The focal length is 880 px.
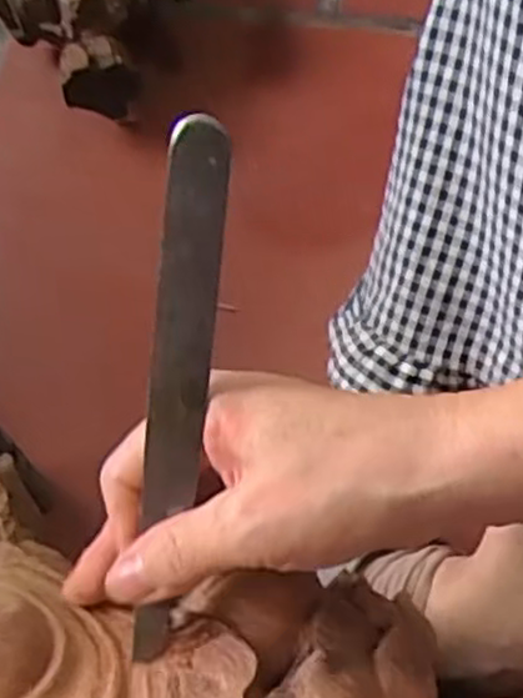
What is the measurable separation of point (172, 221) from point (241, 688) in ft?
0.492

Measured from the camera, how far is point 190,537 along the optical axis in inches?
10.62

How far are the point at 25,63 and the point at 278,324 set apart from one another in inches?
11.59

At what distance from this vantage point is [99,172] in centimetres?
64.9

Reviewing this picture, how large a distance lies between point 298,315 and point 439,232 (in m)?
0.258

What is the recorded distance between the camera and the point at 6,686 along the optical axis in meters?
0.291

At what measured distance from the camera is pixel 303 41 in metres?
0.720

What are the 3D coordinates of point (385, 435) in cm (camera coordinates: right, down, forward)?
(3.7, 2.6, 26.1)

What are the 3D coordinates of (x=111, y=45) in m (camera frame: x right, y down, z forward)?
(-0.102, -0.211, 0.627)

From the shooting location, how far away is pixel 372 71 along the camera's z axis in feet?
2.285

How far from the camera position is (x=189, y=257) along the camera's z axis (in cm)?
26.6

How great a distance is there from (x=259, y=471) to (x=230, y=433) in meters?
0.019

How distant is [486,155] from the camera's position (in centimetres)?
32.6

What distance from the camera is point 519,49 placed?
0.295 meters

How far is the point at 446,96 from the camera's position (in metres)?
0.340

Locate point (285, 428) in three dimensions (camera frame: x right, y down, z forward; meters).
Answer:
(0.008, 0.024, 0.265)

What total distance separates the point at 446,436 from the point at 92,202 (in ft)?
1.425

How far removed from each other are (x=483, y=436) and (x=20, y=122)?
51.4 centimetres

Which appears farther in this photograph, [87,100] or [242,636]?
[87,100]
